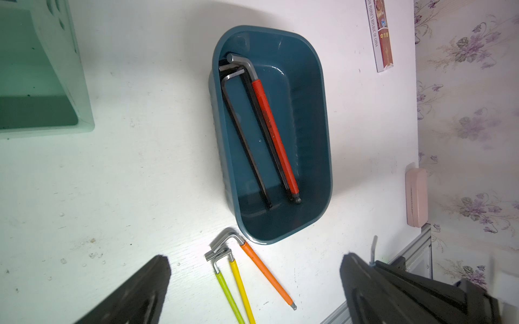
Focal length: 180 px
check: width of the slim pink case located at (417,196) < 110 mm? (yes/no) yes
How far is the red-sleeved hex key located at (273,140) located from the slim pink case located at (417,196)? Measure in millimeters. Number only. 519
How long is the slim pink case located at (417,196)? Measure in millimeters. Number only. 170
